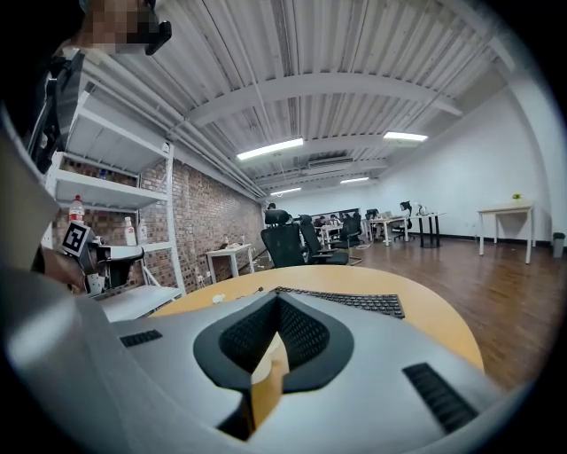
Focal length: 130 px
The black keyboard at <345, 300> from the spot at <247, 230>, distance?
Options: 4.2m | 8.1m
4.2m
From the camera, how far is the black keyboard at <345, 300>?
Options: 0.3m | 0.2m
0.3m
From this vantage point, how far off is the spot at <290, 286>?
Options: 2.1m | 4.1m | 0.6m | 1.1m
0.6m
